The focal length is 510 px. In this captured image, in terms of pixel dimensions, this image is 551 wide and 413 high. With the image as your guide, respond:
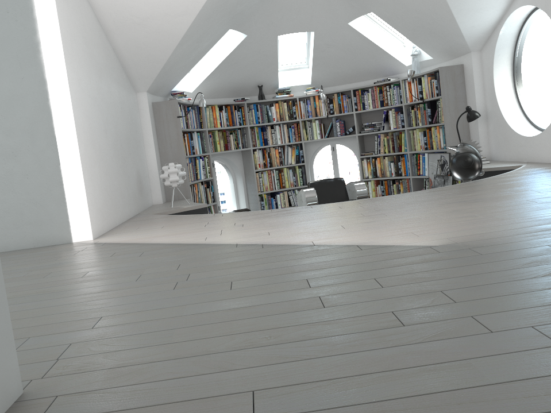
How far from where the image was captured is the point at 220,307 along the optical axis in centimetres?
190

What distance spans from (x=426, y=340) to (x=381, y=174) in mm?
7291

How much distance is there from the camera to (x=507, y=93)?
6521mm

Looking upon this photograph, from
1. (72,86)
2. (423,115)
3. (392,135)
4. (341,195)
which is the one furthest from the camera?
(392,135)

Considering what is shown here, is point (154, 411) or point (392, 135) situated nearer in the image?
point (154, 411)

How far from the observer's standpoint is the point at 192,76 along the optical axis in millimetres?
7838

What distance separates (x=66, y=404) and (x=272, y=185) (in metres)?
7.51

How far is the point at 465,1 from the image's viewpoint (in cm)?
568

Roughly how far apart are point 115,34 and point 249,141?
3.45 meters

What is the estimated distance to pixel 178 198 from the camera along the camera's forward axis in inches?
276

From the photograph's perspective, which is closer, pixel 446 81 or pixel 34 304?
pixel 34 304

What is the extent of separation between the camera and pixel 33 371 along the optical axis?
4.98ft

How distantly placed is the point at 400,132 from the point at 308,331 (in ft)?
23.0

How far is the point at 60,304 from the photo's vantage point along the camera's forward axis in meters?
2.25

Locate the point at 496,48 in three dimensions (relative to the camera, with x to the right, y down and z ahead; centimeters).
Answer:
(279, -199, 636)

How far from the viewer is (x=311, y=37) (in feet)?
26.4

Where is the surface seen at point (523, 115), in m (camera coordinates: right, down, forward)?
(3.14, -1.15, 6.40)

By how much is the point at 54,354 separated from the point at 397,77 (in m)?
7.67

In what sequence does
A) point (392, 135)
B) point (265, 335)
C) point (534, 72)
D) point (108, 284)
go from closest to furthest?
point (265, 335) → point (108, 284) → point (392, 135) → point (534, 72)

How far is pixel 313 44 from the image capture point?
26.2ft

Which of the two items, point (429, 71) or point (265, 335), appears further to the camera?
point (429, 71)

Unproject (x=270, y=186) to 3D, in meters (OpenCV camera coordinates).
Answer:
(-0.08, -0.35, 8.73)

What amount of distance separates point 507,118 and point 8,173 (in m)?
5.63
